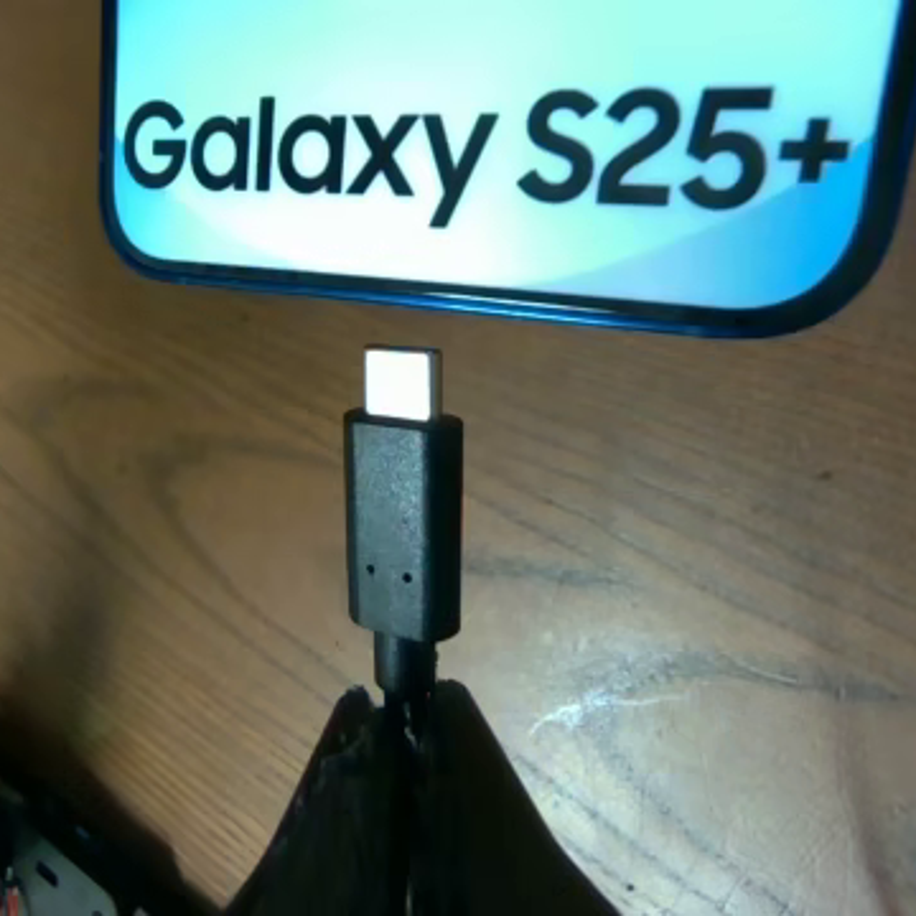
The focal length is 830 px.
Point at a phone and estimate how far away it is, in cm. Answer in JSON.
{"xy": [619, 164], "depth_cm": 6.8}
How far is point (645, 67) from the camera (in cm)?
6.6
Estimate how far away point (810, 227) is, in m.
0.063
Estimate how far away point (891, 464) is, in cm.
22.4
